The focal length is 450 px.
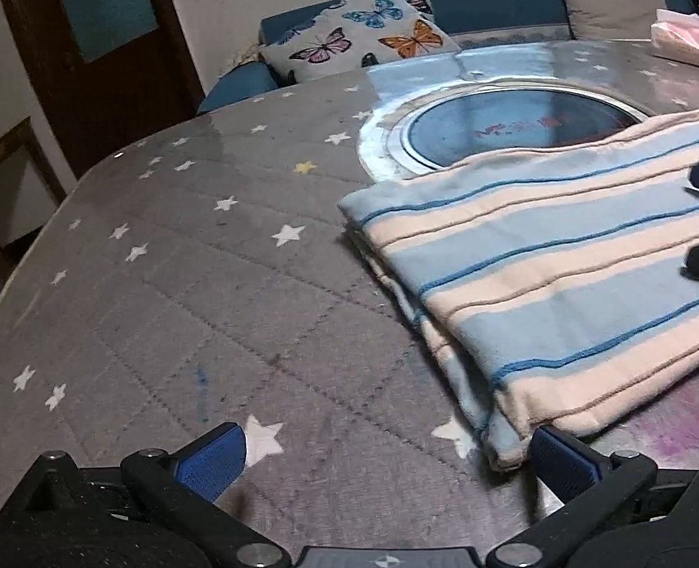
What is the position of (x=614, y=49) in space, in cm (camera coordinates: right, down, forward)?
(40.8, -38.8, 54.9)

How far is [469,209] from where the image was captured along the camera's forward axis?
0.252 m

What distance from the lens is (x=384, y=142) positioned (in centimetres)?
40.0

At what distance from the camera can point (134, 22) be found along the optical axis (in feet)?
6.127

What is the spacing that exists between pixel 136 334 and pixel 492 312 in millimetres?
223

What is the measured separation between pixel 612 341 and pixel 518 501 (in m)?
0.081

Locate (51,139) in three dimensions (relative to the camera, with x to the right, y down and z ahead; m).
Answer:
(-1.618, -0.808, 1.923)

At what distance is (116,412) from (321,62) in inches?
58.95

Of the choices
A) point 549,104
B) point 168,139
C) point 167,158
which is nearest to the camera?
point 549,104

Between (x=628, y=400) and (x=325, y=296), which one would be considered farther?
(x=325, y=296)

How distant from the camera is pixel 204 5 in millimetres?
1679

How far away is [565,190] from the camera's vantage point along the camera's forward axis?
0.255m

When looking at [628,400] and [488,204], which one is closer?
[628,400]

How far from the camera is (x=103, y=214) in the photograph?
0.462 metres

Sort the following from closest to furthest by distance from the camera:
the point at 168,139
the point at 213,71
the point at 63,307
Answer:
the point at 63,307 < the point at 168,139 < the point at 213,71

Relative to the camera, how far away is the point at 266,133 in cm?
49.7

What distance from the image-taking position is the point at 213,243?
0.332m

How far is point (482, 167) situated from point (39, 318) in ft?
1.273

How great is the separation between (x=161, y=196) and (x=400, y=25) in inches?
55.39

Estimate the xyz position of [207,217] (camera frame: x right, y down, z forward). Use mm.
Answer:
(-122, -58, 368)

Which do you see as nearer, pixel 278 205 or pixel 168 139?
pixel 278 205

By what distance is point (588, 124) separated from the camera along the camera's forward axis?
1.183ft

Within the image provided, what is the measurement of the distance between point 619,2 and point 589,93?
5.920ft
